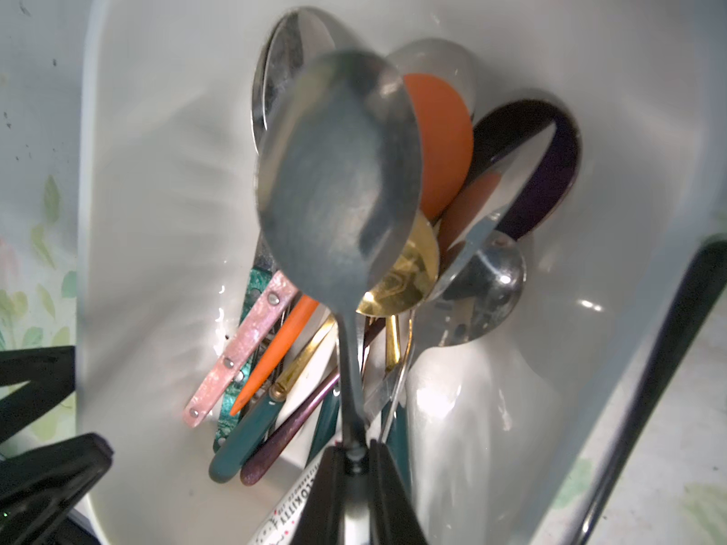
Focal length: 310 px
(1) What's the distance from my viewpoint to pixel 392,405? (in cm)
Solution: 14.1 centimetres.
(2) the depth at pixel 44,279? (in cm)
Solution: 21.9 centimetres.
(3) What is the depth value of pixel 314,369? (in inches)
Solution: 6.0 inches.
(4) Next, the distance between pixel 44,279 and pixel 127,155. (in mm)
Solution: 201 millimetres.
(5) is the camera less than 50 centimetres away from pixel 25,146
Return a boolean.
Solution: True
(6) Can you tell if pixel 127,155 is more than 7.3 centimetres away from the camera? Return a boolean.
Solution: True
